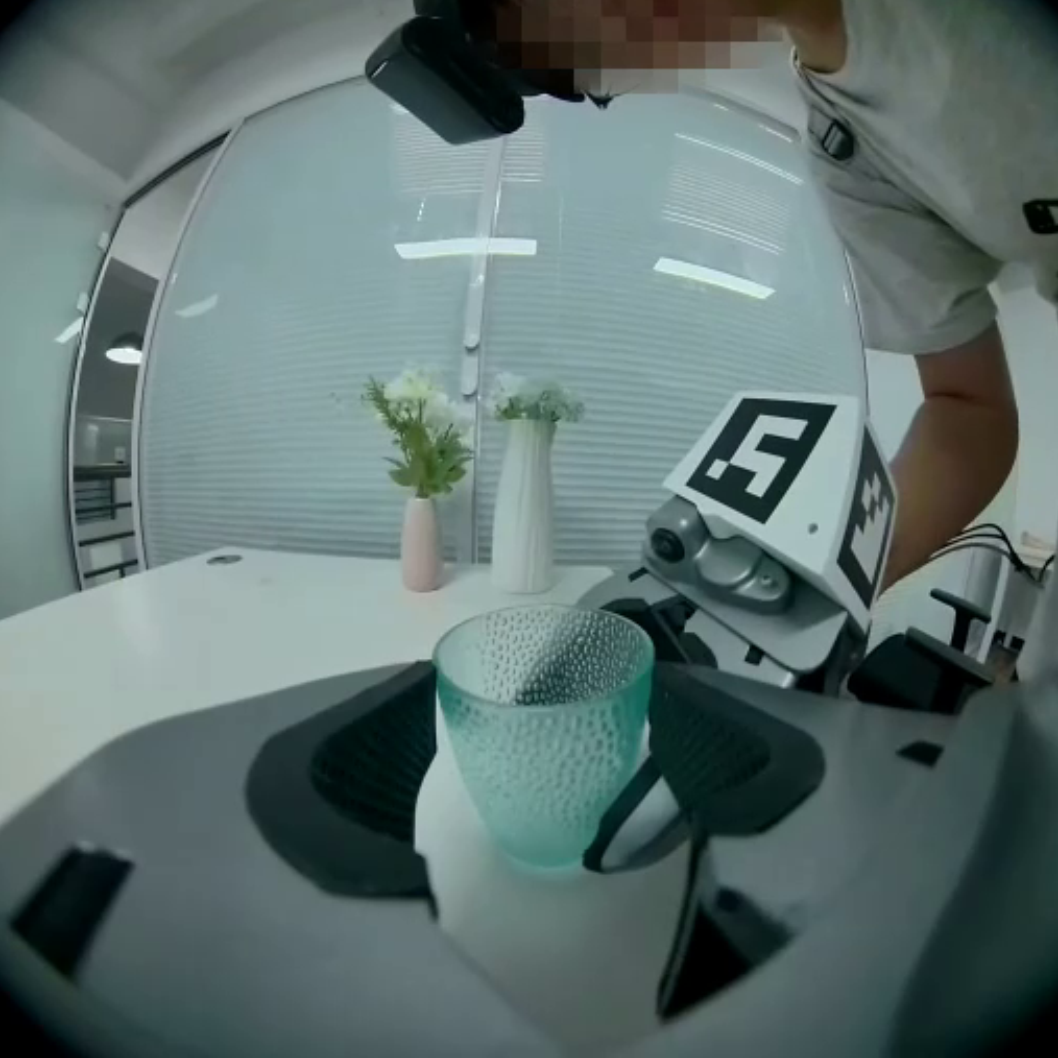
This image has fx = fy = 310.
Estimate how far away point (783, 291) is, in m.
0.603
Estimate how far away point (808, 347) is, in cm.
62.5
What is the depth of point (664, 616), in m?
0.154
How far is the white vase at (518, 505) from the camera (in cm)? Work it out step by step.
Real size ≈ 7.7 cm
Edges: (495, 505), (552, 506)
Size in the image = √((552 - 495)² + (506 - 505)²) = 57 px
Depth = focal length · real size / size in the image = 310 · 7.7 / 57 = 41.9 cm
